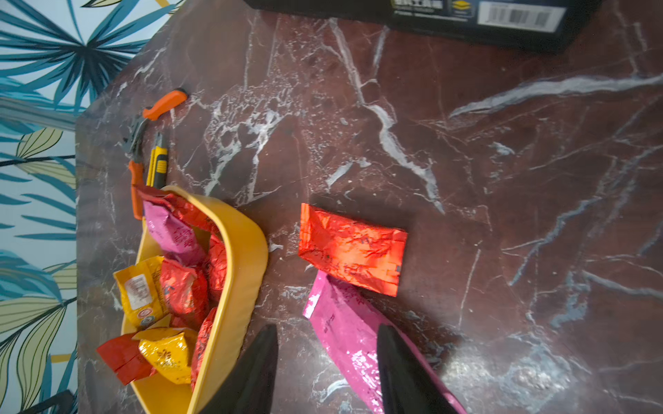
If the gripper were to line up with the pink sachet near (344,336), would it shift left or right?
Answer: Right.
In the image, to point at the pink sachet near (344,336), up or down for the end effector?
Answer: Down.
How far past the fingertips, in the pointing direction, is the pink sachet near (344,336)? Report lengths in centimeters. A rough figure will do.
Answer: About 6 centimetres.
